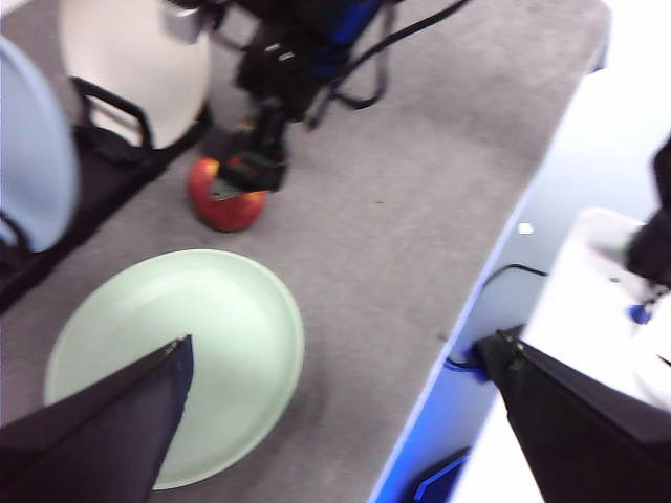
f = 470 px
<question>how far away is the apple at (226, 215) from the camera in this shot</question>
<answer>45.7 cm</answer>
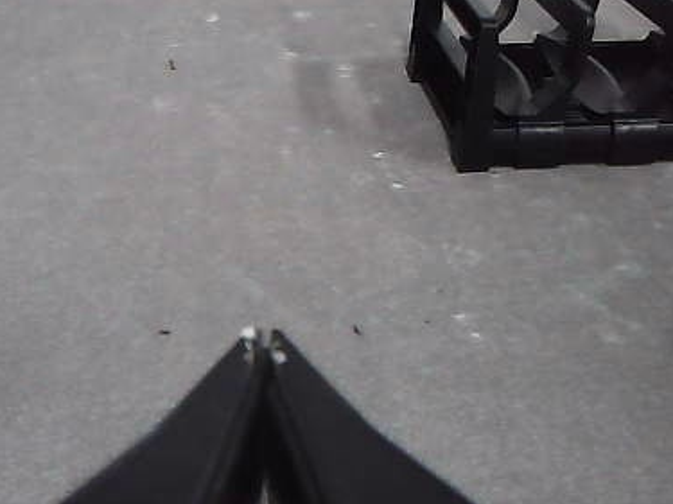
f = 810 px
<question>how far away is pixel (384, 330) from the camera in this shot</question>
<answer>31.7 cm</answer>
